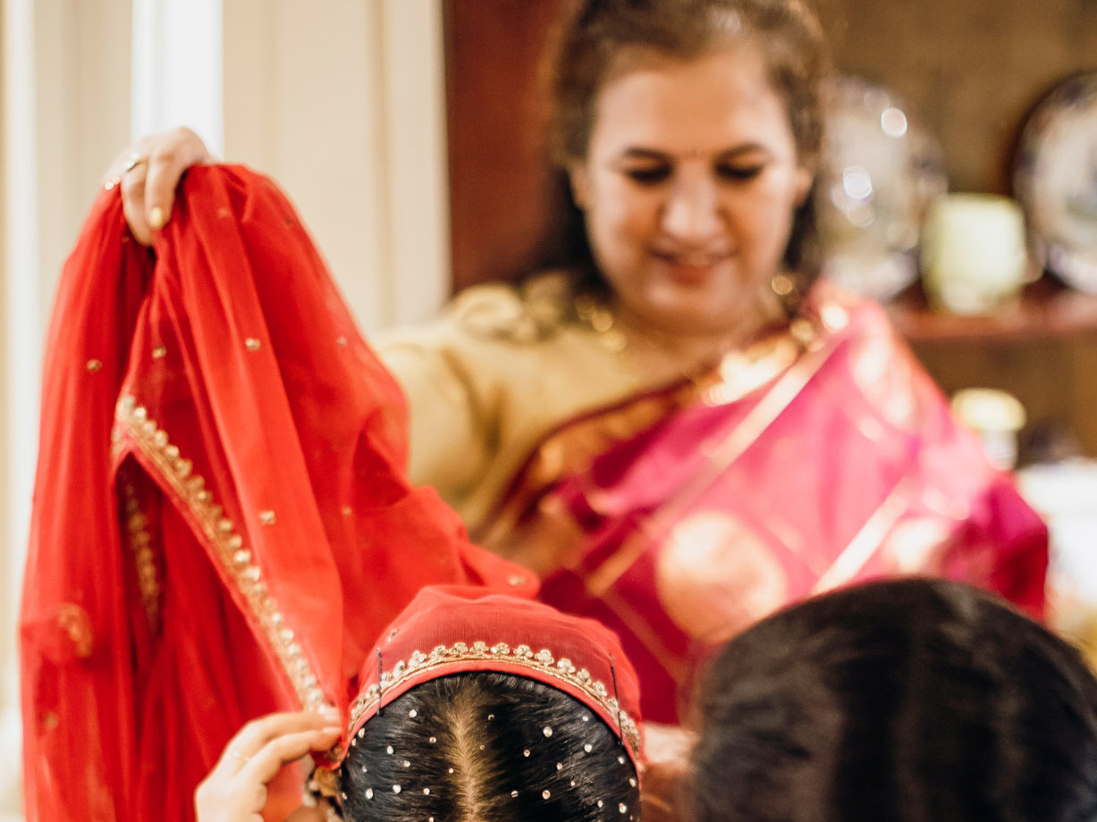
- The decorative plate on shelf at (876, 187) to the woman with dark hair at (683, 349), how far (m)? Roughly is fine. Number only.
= 0.5
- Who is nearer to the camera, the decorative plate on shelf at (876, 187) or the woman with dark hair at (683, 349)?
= woman with dark hair
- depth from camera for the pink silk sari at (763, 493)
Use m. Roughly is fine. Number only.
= 2.2
